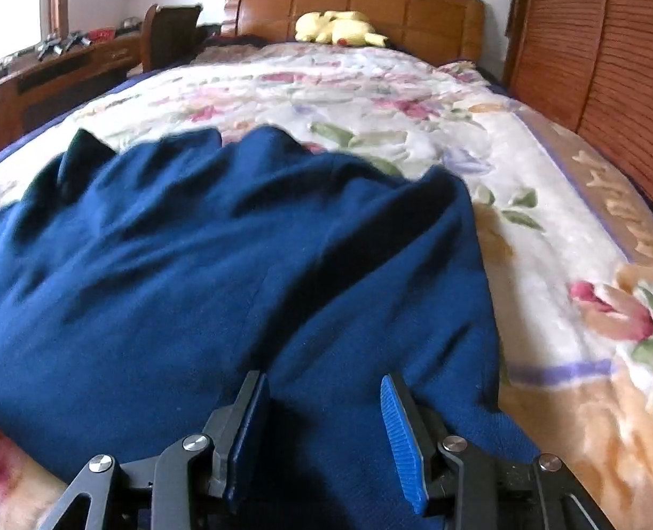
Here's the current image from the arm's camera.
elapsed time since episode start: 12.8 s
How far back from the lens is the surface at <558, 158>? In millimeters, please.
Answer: 354 millimetres
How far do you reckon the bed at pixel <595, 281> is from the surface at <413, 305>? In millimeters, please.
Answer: 181 millimetres
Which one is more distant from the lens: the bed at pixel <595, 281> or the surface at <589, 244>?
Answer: the surface at <589, 244>
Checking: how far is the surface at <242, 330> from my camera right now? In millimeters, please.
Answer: 144 millimetres
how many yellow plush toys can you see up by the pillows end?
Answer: just one
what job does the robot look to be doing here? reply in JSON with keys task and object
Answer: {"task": "folding or spreading out", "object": "dark blue cloth"}
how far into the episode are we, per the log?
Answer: 12.8 s
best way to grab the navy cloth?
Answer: pinch a raised fold gently, avoid catching the bedding
